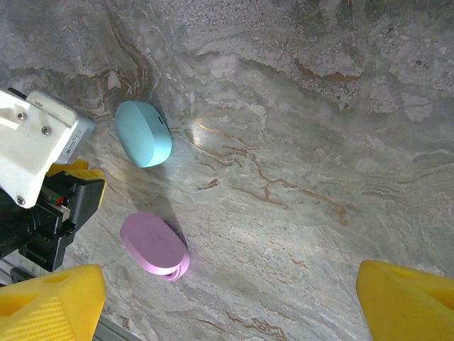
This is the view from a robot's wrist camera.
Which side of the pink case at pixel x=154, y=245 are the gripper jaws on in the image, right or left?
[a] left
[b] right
[b] right
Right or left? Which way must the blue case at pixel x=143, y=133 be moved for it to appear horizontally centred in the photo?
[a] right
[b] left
[a] right
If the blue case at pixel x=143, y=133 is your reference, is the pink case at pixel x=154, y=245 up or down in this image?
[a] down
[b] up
[a] down
